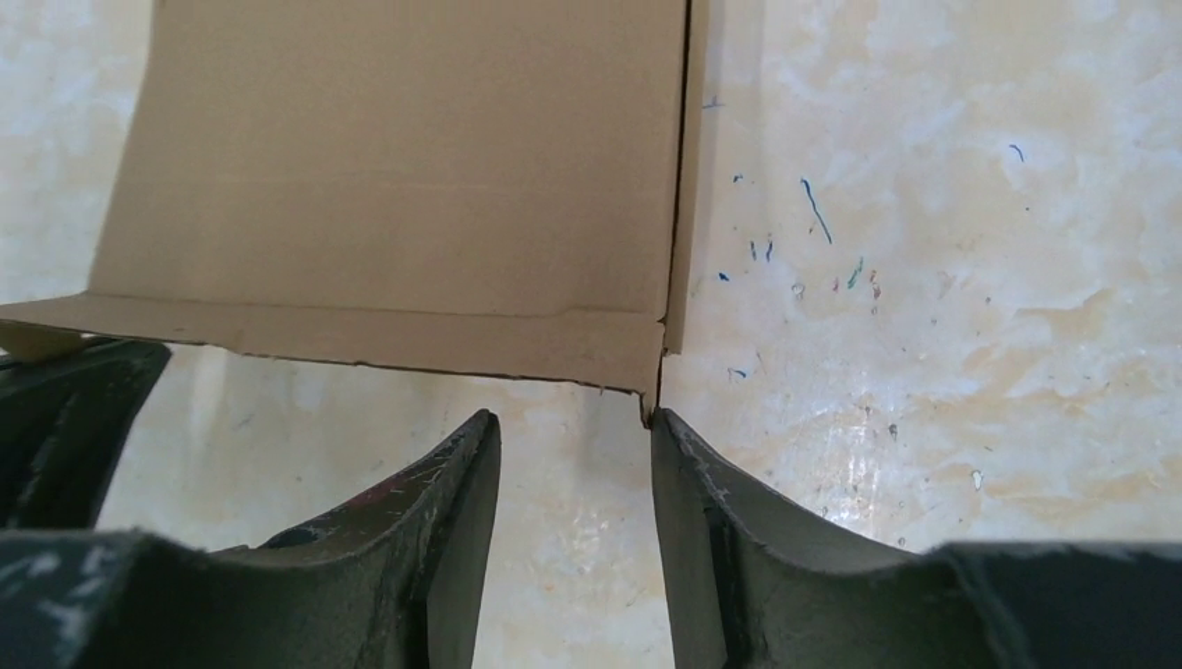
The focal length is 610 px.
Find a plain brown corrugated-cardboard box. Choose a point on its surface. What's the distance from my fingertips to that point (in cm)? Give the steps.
Where the fingertips would meet: pixel (575, 422), depth ≈ 14.9 cm
Plain brown corrugated-cardboard box: pixel (404, 194), depth ≈ 19.4 cm
Forward = object depth - fingertip depth = 19.4 - 14.9 = 4.5 cm
Right of the fingertips ≈ -5.6 cm
Down from the fingertips ≈ -6.7 cm
Distance = sqrt(forward^2 + right^2 + down^2) = sqrt(4.5^2 + (-5.6)^2 + (-6.7)^2) = 9.8 cm
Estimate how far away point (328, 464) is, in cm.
23.7
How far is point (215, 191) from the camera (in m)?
0.20
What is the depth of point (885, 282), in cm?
20.3
